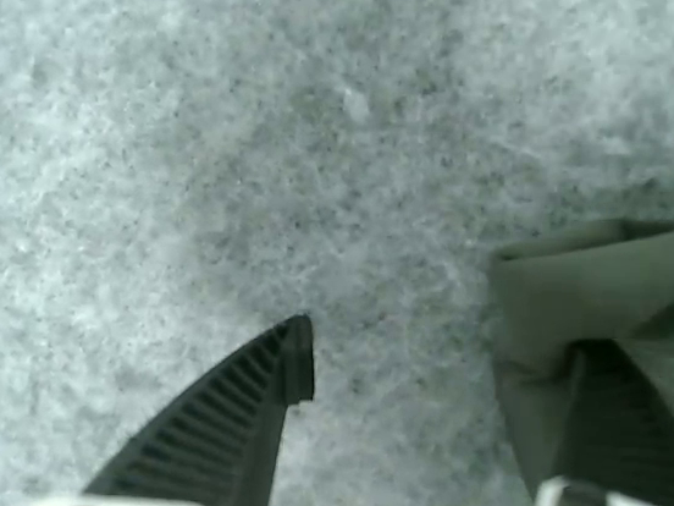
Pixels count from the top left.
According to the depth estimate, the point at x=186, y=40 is 11.7 centimeters from the camera.
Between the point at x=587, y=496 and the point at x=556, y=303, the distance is 4.1 centimeters.
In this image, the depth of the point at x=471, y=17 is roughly 11.2 centimeters.
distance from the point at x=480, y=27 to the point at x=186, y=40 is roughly 6.2 centimeters
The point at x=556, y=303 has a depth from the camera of 10.8 centimeters.
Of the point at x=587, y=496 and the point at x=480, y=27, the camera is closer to the point at x=587, y=496.
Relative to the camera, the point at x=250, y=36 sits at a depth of 11.6 centimeters.
